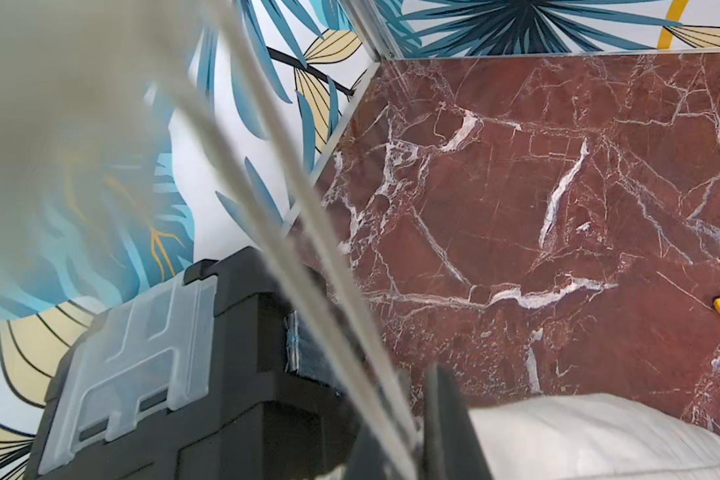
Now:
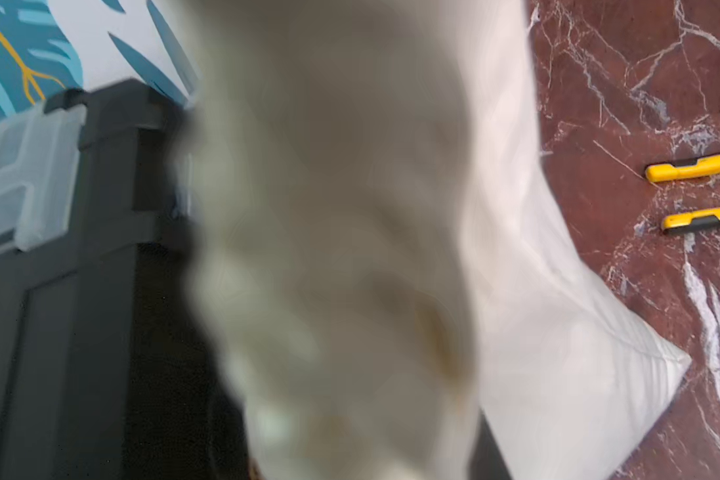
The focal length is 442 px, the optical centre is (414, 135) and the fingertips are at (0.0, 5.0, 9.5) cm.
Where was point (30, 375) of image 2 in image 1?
out of view
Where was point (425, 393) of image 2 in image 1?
out of view
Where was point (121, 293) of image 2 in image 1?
[254, 451]
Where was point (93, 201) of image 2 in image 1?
[228, 363]
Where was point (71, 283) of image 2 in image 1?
[215, 443]
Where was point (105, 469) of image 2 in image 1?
out of view
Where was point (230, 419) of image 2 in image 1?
out of view
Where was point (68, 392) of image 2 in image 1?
out of view
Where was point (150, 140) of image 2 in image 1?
[267, 304]
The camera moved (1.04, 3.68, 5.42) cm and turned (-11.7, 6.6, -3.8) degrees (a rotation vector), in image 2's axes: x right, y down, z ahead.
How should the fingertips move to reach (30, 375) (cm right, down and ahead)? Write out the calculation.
Same point in image 1: out of view, so can't triangulate
Depth ≈ 19.4 cm
Right of the camera ≈ -16.9 cm
Down from the camera ≈ 9.9 cm
From the fingertips = (right, down, depth) - fingertips = (-16.9, 9.9, 19.4) - (0.0, 5.0, 9.5) = (-16.9, 4.9, 9.9) cm
Between the fingers? no
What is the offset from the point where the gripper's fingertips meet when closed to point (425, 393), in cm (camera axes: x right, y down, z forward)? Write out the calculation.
Same point in image 1: out of view, so can't triangulate
Depth ≈ 8.8 cm
Right of the camera ≈ 0.2 cm
Down from the camera ≈ 4.8 cm
From the fingertips = (right, down, depth) - fingertips = (0.2, 4.8, 8.8) - (0.0, 5.0, 9.5) = (0.2, -0.2, -0.7) cm
Between the fingers? yes
